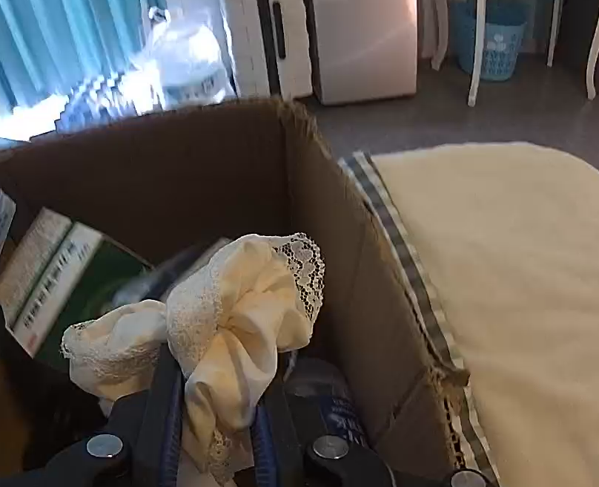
| the cream blanket at (569, 336) depth from viewpoint | 30.3 centimetres |
| distance from camera to the cardboard box at (369, 262) | 19.9 centimetres |
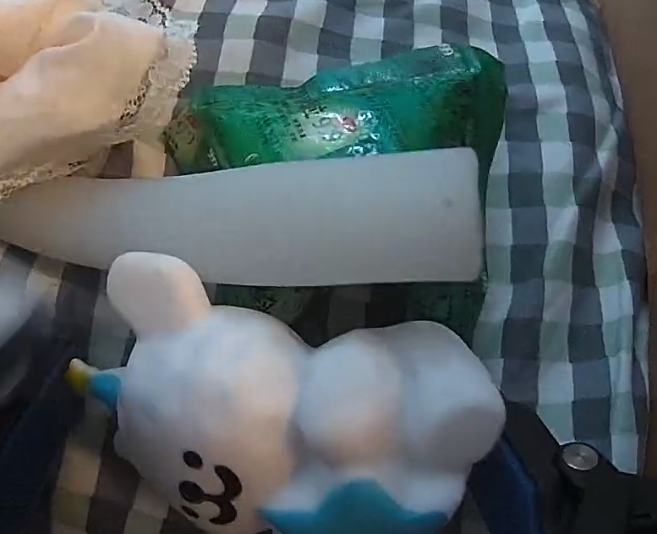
| the surface at (557, 523) depth from viewpoint | 6.1 centimetres |
| distance from camera to the surface at (568, 499) | 6.5 centimetres |
